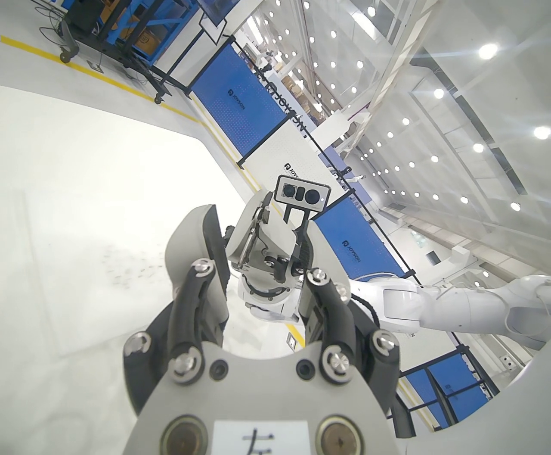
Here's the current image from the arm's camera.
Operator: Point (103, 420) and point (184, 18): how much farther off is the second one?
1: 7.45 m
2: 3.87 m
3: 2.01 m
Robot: 3
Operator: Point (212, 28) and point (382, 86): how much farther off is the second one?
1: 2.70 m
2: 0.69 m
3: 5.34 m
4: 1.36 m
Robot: 1
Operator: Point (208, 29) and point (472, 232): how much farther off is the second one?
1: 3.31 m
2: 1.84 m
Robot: 1
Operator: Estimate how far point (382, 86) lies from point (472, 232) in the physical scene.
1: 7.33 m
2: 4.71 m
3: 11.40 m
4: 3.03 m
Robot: 2
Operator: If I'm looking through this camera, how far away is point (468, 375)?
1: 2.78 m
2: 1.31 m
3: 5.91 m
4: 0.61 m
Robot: 1
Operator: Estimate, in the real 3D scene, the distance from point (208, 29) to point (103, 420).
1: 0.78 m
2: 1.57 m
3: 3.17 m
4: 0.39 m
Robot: 3
